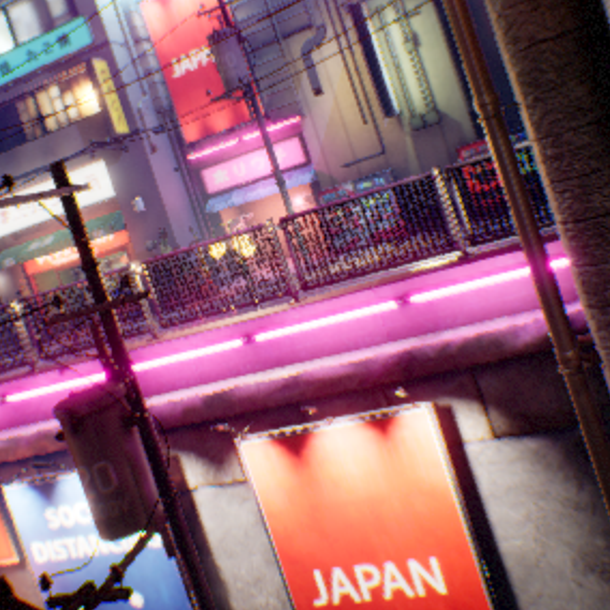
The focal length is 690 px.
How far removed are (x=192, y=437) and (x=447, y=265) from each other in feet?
14.9

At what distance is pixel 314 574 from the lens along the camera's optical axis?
9893mm

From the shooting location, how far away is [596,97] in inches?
231

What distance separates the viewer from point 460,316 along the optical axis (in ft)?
30.9

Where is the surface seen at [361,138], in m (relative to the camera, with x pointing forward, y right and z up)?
(21.26, 1.74, 5.34)

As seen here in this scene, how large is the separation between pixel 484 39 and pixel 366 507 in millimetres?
17549

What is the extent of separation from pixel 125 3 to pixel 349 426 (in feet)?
59.6

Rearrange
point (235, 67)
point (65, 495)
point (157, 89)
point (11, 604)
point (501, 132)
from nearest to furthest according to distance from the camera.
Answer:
1. point (11, 604)
2. point (501, 132)
3. point (65, 495)
4. point (235, 67)
5. point (157, 89)

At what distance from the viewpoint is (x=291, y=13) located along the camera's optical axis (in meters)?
20.3

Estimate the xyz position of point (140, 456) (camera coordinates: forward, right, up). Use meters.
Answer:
(8.25, -1.95, -1.70)

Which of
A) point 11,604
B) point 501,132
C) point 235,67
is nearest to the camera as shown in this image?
point 11,604

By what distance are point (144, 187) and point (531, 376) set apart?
1567cm

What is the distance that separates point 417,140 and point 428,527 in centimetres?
1413

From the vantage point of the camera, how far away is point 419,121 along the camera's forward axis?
20325 mm

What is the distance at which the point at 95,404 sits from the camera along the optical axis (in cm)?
783

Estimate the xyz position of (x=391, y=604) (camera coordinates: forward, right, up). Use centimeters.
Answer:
(969, 107, -377)

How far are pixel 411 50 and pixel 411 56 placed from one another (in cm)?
21

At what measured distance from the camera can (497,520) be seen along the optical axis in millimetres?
9715

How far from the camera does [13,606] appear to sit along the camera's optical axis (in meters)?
5.83

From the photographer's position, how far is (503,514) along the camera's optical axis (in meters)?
9.67

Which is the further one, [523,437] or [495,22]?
[523,437]

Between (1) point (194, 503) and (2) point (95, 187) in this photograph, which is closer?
(1) point (194, 503)

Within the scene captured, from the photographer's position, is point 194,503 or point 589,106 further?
point 194,503
